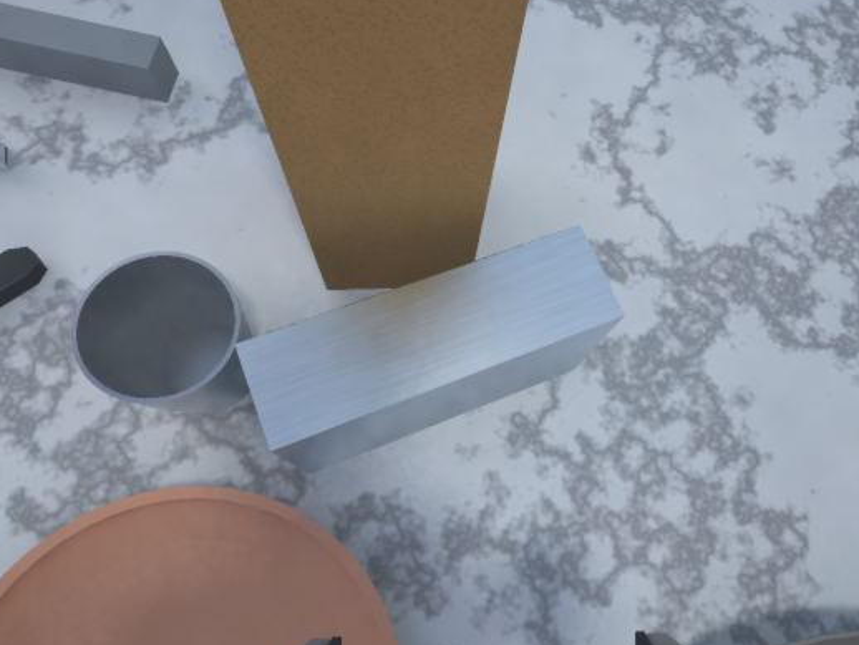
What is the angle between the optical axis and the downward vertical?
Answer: 18 degrees.
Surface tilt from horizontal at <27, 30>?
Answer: 0 degrees.
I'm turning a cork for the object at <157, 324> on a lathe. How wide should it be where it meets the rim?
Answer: 4.8 centimetres.
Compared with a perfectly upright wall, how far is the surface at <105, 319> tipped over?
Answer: 6 degrees.
